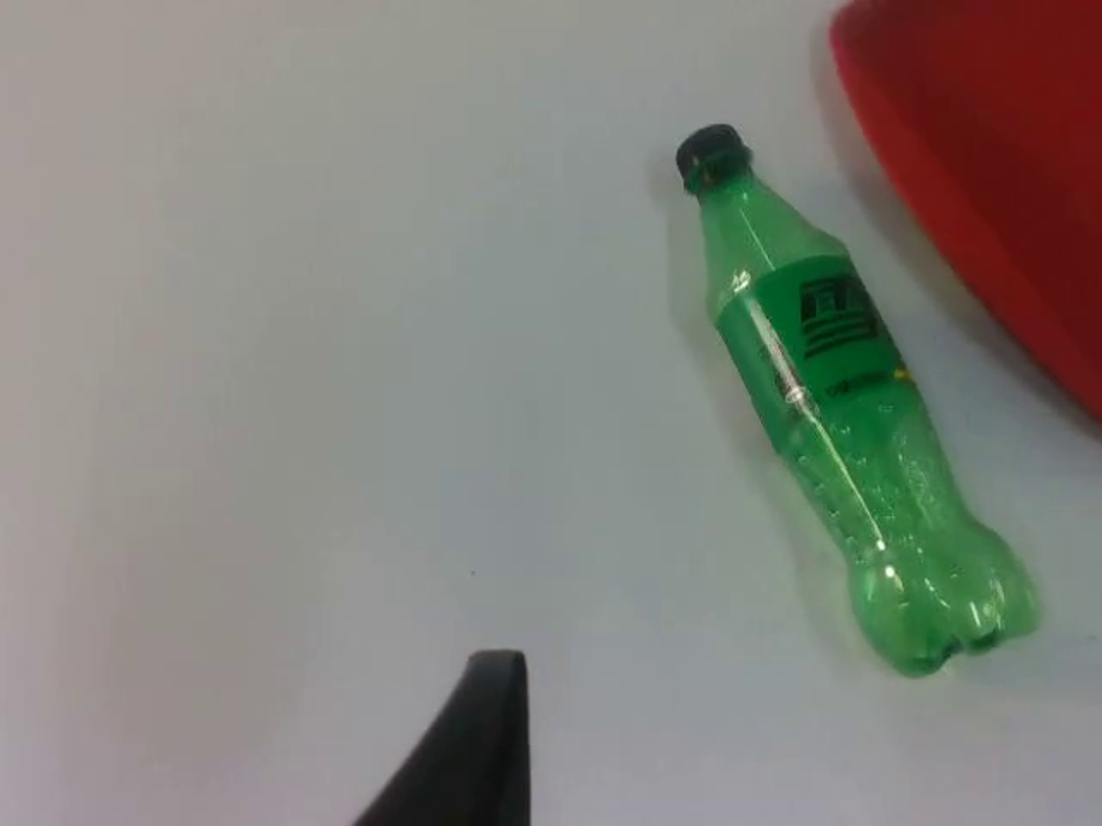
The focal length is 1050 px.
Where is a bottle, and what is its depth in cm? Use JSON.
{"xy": [939, 589], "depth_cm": 36.6}
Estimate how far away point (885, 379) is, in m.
0.386
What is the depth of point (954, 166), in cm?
47.5
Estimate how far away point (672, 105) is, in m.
0.506
